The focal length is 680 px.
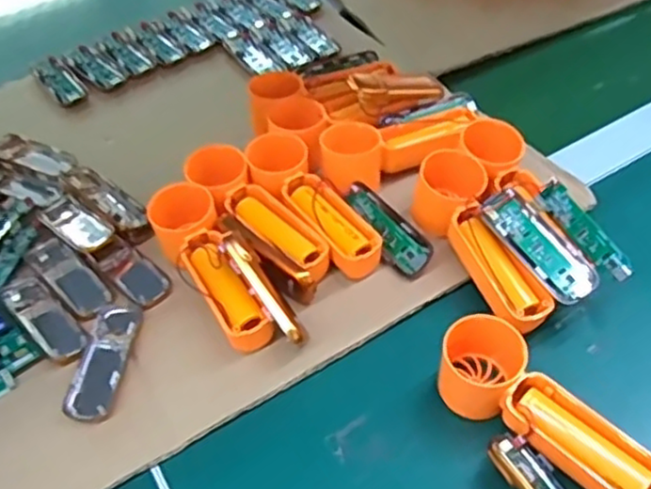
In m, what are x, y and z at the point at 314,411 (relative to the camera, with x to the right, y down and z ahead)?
(-0.006, 0.096, 0.393)

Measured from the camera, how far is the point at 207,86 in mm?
625

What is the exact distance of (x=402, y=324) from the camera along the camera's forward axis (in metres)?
0.430

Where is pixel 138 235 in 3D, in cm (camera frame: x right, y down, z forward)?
(-13.4, -0.6, 48.9)

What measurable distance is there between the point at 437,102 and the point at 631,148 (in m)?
0.150

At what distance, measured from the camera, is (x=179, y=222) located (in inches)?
17.98

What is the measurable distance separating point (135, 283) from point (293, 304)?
0.362 feet

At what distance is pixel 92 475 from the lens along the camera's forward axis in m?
0.376

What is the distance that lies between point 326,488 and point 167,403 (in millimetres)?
108

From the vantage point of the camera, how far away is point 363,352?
0.419 meters

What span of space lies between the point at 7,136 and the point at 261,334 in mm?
320

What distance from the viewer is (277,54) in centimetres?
63.5

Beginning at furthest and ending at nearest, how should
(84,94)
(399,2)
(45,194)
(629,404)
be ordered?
(399,2) > (84,94) > (45,194) > (629,404)

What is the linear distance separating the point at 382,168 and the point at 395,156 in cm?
1.3

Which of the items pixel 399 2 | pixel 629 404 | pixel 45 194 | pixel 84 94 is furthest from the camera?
pixel 399 2

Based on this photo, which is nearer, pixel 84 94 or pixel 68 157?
pixel 68 157

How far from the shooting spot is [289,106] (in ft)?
1.703

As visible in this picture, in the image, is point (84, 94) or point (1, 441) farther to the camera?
point (84, 94)

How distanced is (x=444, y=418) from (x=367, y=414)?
44mm

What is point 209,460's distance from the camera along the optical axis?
379 mm

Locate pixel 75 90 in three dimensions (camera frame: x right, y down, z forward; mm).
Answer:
(-227, -140, 620)

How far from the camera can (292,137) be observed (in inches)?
19.32

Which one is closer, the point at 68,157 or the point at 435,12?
the point at 68,157
